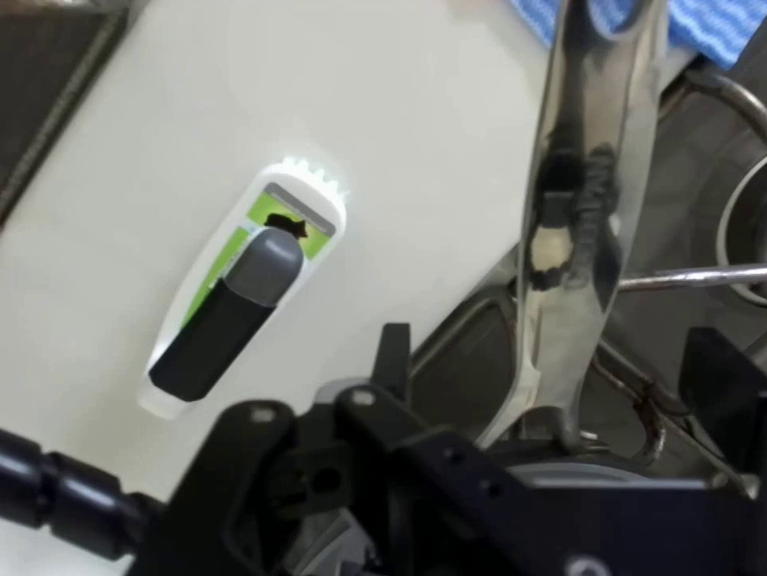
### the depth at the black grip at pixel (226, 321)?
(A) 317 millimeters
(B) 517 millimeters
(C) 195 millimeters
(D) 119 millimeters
C

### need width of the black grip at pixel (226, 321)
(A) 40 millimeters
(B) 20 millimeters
B

